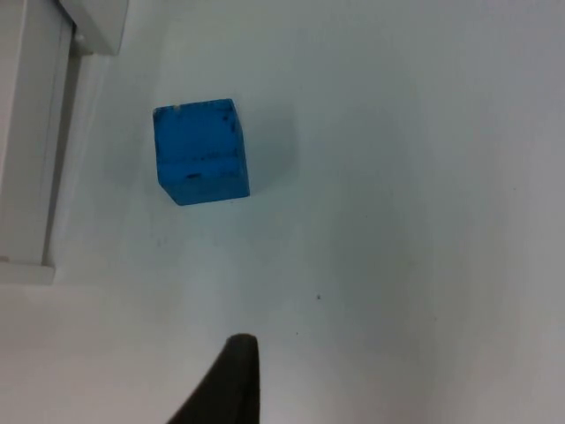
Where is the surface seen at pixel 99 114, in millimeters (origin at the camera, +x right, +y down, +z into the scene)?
(-129, -80, 385)

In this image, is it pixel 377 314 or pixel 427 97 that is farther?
pixel 427 97

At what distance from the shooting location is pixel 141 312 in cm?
34.8

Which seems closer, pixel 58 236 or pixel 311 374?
pixel 311 374

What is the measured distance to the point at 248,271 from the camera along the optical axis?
0.353 metres

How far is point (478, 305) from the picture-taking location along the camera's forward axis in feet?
1.122

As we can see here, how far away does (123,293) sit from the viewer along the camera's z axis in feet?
1.155

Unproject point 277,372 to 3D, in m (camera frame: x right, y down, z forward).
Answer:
(-0.002, 0.090, 0.336)

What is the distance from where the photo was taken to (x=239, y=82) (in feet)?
1.273

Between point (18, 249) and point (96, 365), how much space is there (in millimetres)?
86

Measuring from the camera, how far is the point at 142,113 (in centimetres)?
38.4

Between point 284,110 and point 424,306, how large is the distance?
0.164 metres

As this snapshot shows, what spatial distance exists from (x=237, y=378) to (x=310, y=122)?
304 millimetres

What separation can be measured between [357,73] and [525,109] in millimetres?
119

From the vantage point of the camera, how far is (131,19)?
15.91 inches

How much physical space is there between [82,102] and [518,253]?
1.035ft

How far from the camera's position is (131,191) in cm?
37.0

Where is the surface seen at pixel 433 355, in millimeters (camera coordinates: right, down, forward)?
(94, 79, 335)

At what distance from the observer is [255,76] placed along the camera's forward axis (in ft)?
1.276

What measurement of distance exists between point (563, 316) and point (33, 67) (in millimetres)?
357
